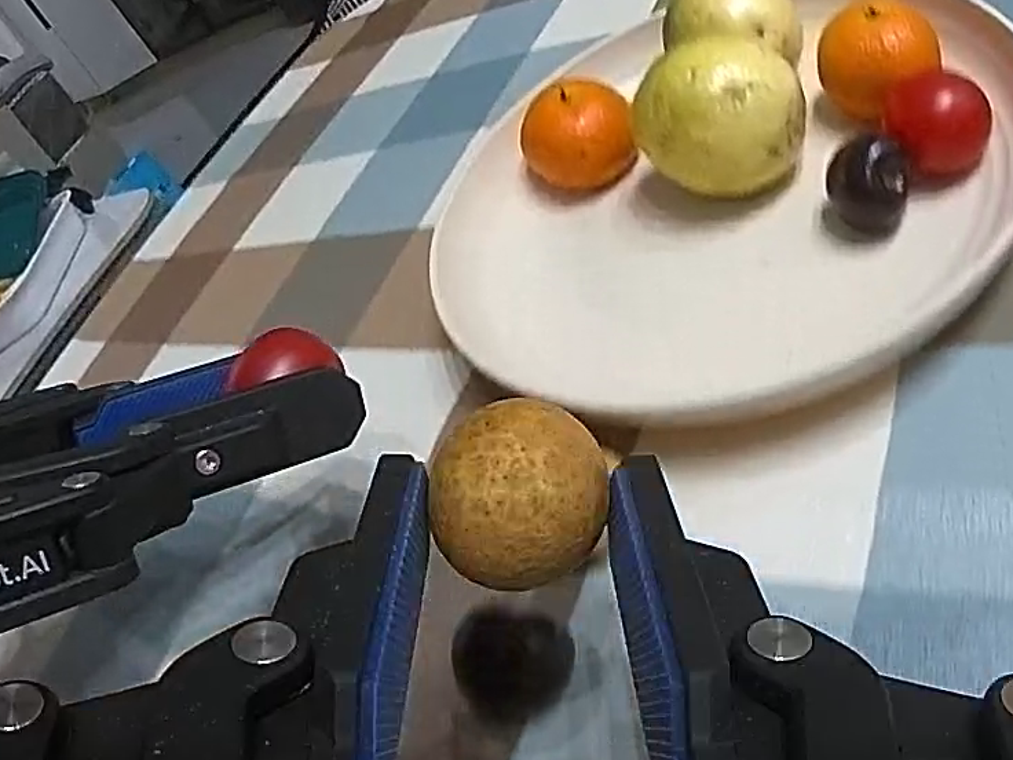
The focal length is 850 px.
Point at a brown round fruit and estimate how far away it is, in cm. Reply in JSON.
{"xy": [520, 494], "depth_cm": 11.1}
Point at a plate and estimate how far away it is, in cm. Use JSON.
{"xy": [697, 343], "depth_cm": 21.2}
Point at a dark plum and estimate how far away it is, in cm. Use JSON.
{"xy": [511, 656], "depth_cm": 17.5}
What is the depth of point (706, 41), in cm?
22.3
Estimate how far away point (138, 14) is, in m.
2.871
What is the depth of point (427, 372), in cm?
26.2
